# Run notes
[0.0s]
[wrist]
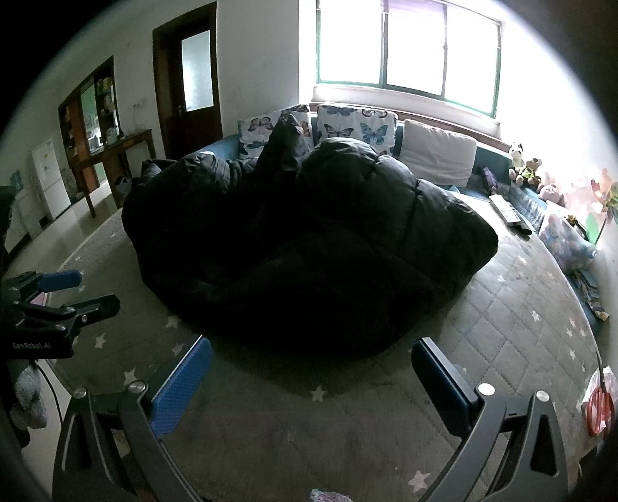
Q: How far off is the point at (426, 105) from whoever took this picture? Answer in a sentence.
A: Its depth is about 1525 millimeters.
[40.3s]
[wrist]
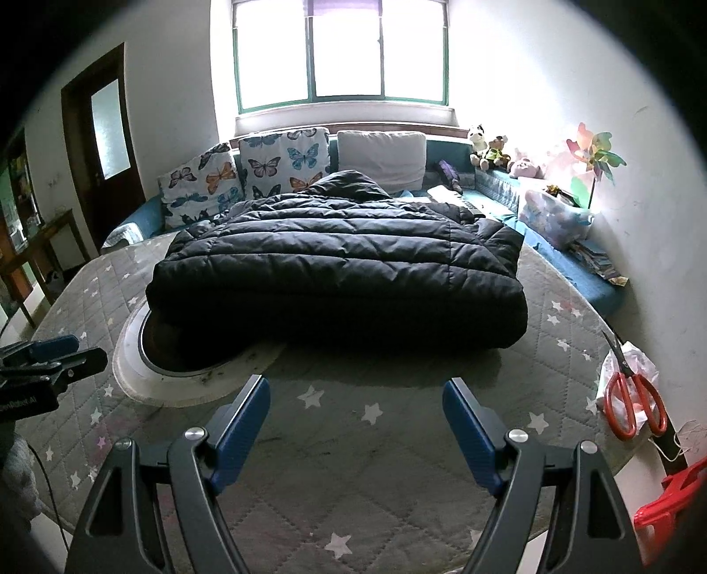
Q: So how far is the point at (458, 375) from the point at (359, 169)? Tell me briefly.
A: 1471 millimeters or so.
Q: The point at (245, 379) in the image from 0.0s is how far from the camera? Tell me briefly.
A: Maybe 169 millimeters.
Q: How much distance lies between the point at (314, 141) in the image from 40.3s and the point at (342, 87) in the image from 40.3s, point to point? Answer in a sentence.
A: That's roughly 865 millimeters.
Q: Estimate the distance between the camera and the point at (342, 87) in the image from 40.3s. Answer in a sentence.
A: It's about 1647 millimeters away.
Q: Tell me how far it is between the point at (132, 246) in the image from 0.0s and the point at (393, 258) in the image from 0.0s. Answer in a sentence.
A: The distance is about 382 millimeters.
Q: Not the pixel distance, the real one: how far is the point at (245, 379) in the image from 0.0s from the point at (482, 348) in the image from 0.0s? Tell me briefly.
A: About 226 millimeters.
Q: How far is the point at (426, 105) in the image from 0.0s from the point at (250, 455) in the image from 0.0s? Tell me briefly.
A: About 2315 millimeters.
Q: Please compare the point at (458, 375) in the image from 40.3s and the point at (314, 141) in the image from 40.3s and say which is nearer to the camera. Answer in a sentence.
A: The point at (458, 375) in the image from 40.3s is nearer.
